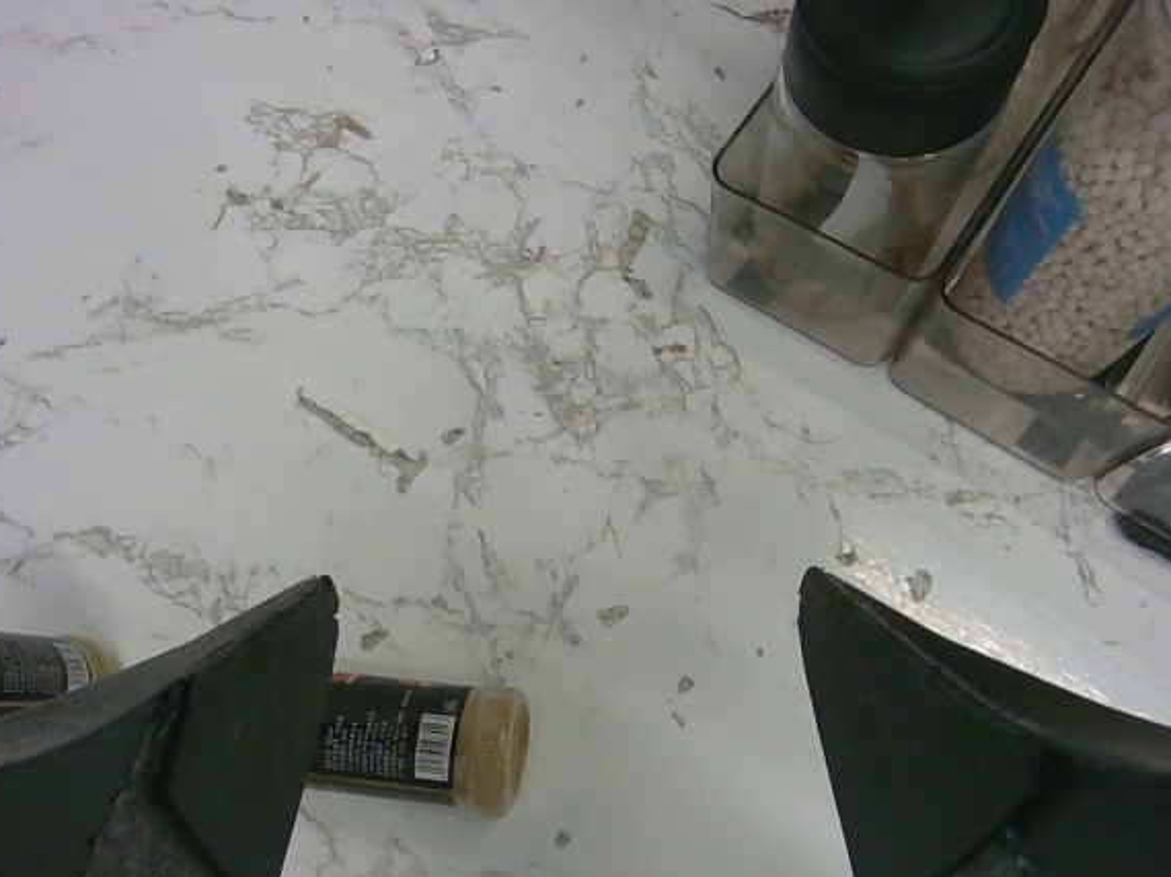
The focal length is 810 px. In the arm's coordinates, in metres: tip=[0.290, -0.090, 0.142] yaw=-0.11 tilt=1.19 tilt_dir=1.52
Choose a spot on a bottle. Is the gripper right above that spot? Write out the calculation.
Bottle: at (413, 740)
Spot straight below the gripper: (630, 666)
Gap right in the picture ≈ -0.062 m
Gap up in the picture ≈ -0.024 m
Picture right, in the arm's axes = (cos(yaw), sin(yaw)) = (cos(-0.11), sin(-0.11)) = (0.994, -0.110)
Picture up, in the arm's axes = (-sin(yaw), cos(yaw)) = (0.110, 0.994)
Move = gap right × picture right + gap up × picture up = -0.062 × (0.994, -0.110) + (-0.024) × (0.110, 0.994) = (-0.064, -0.017) m
Goal = tip + move = (0.290, -0.090) + (-0.064, -0.017) = (0.226, -0.107) m
Length of the move = √((-0.064)² + (-0.017)²) = 0.066 m
Lined up (within 0.02 m)? 0.066 ≥ 0.02, so no
